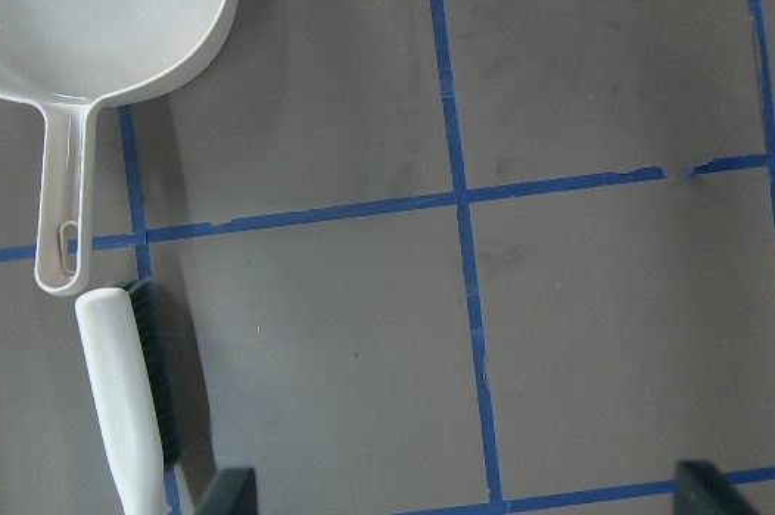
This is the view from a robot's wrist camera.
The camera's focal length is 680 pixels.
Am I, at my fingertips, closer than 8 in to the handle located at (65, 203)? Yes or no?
no
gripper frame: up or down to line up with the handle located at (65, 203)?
up
